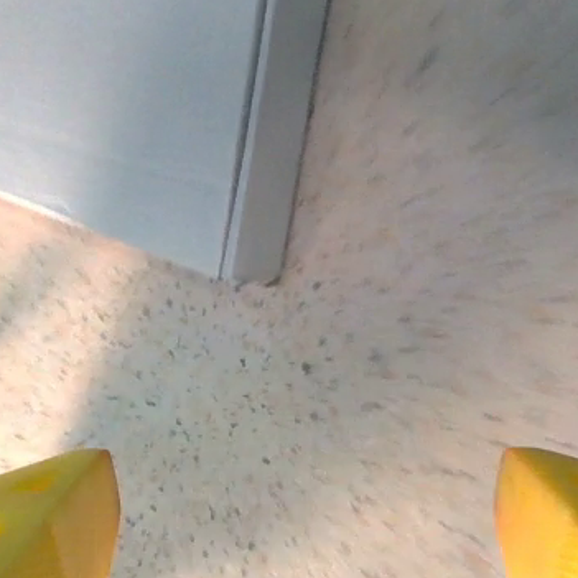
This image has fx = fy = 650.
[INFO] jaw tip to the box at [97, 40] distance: 0.179m
